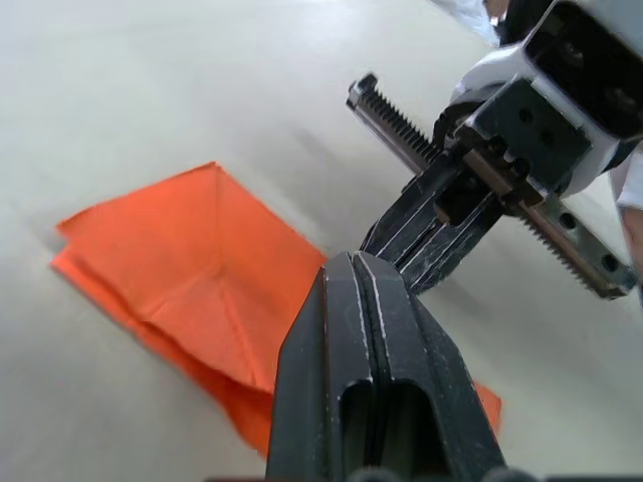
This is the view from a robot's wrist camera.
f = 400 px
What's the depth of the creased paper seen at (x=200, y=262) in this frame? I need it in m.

0.137

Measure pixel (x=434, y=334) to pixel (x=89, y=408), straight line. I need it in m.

0.094

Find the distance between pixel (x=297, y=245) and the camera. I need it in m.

0.167

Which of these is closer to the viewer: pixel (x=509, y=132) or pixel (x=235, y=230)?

pixel (x=509, y=132)

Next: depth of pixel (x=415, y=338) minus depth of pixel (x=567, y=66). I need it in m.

-0.069

